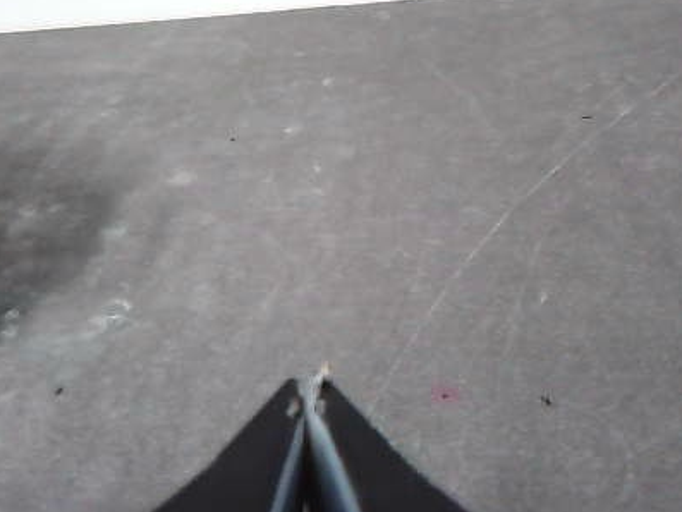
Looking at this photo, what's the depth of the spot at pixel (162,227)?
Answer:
16.8 inches.
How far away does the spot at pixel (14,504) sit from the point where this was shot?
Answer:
10.8 inches.
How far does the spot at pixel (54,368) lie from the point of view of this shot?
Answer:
13.1 inches.
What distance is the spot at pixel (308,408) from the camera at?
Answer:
4.6 inches.
